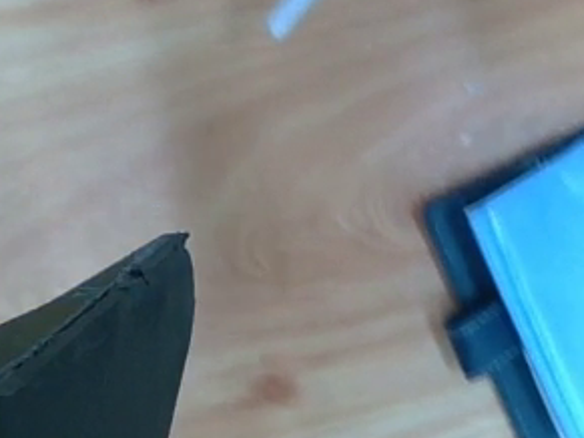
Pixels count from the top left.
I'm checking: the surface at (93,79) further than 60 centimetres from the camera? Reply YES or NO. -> NO
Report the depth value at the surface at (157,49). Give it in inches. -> 11.5 inches
